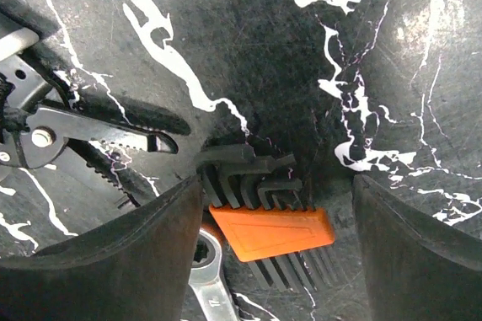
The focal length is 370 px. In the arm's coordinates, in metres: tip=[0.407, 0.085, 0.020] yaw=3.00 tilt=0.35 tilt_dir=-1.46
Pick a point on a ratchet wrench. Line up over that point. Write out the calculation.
Ratchet wrench: at (207, 281)
Spot straight below the gripper: (261, 179)
Error right in the image ≈ -0.028 m
Error up in the image ≈ -0.061 m
Image right, in the arm's axes = (cos(yaw), sin(yaw)) = (cos(3.00), sin(3.00)) = (-0.990, 0.141)
Image up, in the arm's axes = (-sin(yaw), cos(yaw)) = (-0.141, -0.990)
Move = error right × image right + error up × image up = -0.028 × (-0.990, 0.141) + (-0.061) × (-0.141, -0.990) = (0.036, 0.056) m
New position = tip + move = (0.407, 0.085) + (0.036, 0.056) = (0.443, 0.141) m
Distance to move = √(0.036² + 0.056²) = 0.067 m
Lined up before the move (within 0.02 m)? 0.067 ≥ 0.02, so no
